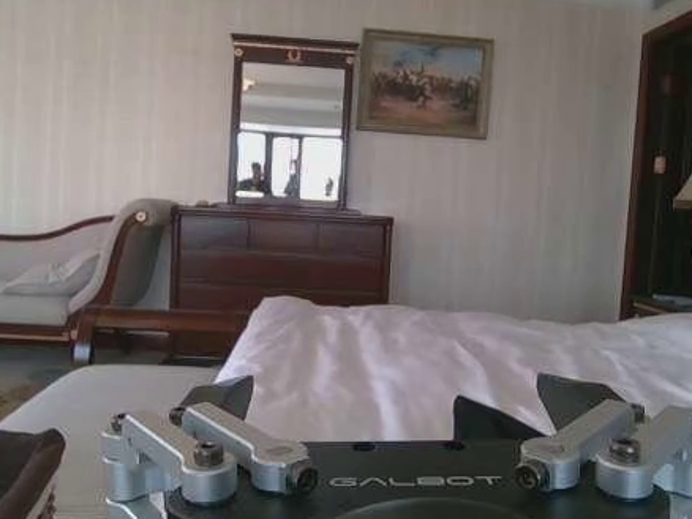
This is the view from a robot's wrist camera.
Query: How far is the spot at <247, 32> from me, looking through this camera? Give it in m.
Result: I'd say 3.602 meters.
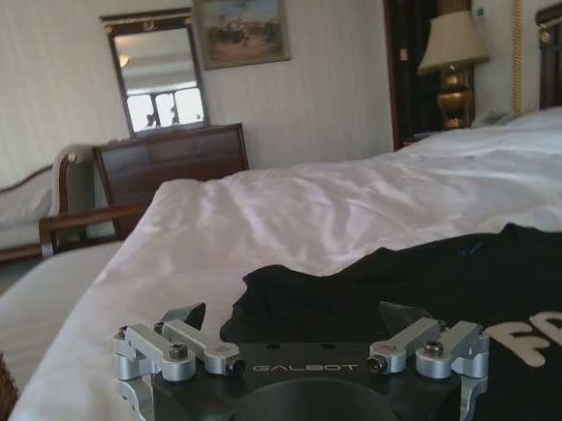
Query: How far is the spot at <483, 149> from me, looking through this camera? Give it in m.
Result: I'd say 1.218 meters.
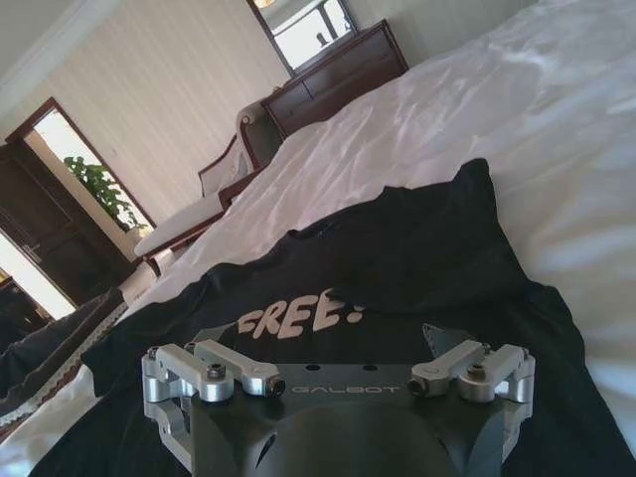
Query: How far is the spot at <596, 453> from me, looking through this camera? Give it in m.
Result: I'd say 0.176 meters.
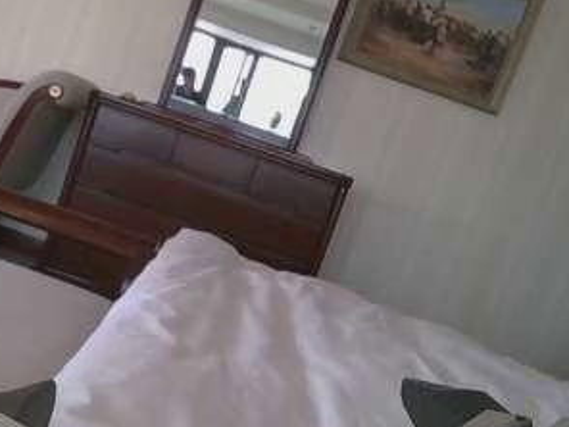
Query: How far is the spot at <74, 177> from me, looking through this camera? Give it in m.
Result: I'd say 3.103 meters.
